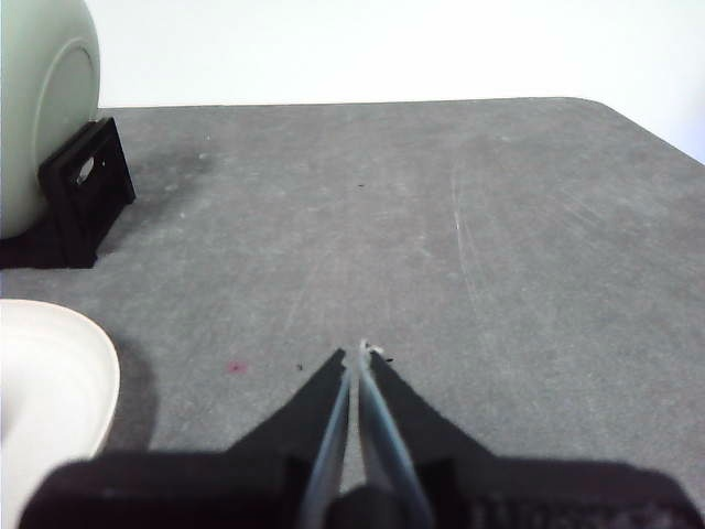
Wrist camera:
How far from the camera would you say the spot at column 77, row 186 is? (Unit: inches) Reply in plain English.
Somewhere near 14.4in.
dist the spot at column 419, row 23 to the spot at column 641, row 305? (Unit: inches) Reply in plain English.
Around 19.7in, point to point.
Quick one: depth of the spot at column 426, row 335? (Unit: inches) Reply in plain English.
Approximately 12.2in.
Compute the depth of the spot at column 641, row 305 in camera coordinates. (Unit: inches) Reply in plain English.
13.1in.
